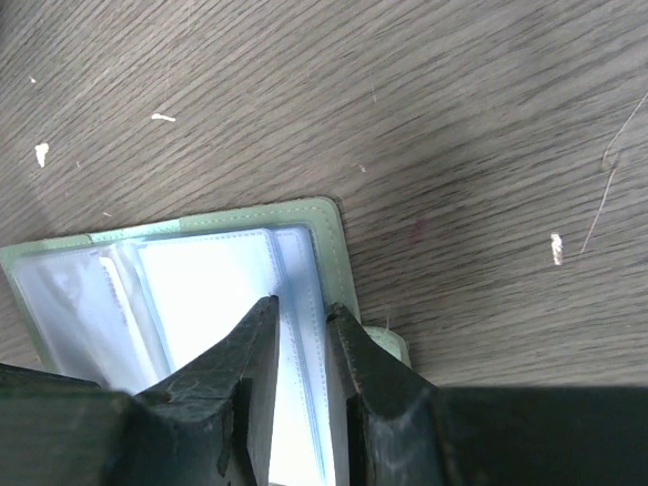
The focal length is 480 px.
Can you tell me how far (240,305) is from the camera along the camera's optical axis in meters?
0.161

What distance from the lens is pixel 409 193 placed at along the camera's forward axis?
132 mm

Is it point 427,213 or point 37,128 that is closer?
point 427,213

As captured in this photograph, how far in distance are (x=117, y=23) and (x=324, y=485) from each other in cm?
17.1

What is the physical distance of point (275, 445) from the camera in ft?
0.558

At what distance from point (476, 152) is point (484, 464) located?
0.102 m

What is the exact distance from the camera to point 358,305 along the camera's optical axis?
0.149 meters

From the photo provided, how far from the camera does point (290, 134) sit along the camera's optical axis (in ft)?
0.461

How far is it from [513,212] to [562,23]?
0.044 metres

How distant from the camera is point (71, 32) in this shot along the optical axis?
6.36 inches

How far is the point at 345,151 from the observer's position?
0.445 ft

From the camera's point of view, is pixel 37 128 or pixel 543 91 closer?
pixel 543 91

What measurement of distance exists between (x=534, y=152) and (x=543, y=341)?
0.165 feet

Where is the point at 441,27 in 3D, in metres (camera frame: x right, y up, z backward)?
(0.028, 0.052, -0.117)

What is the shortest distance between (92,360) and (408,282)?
0.140m

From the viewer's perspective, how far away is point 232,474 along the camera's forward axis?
6.5cm

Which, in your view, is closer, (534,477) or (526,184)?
(534,477)

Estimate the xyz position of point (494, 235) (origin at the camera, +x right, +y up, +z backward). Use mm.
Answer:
(44, 2, -126)

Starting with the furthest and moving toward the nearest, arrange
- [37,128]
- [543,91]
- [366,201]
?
[37,128]
[366,201]
[543,91]

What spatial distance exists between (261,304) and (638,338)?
99mm

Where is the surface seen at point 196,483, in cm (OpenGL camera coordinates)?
(-1.5, -2.8, -5.4)

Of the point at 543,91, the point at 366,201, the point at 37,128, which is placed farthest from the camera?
the point at 37,128

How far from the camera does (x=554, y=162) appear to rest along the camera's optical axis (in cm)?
11.6
